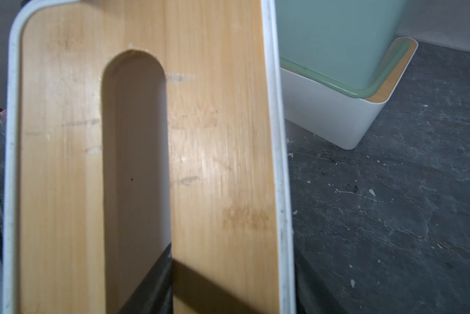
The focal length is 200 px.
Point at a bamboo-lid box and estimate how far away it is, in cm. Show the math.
Position in the image: (216, 115)
Endpoints: (8, 140), (285, 140)
Apparent size = 285 - 8 = 277 px
Real size ~ 11.8 cm
Depth = focal length * real size / apparent size = 200 * 11.8 / 277 = 8.5 cm
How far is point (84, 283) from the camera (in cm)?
7.9
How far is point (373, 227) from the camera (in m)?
0.23
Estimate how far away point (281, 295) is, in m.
0.07
